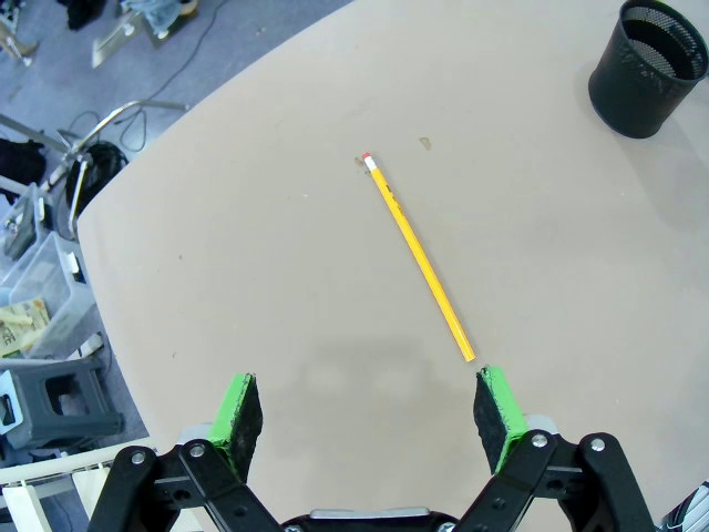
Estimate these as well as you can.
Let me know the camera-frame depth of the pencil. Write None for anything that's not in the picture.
30 cm.
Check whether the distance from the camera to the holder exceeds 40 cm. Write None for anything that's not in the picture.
No.
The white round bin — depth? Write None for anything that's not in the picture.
None
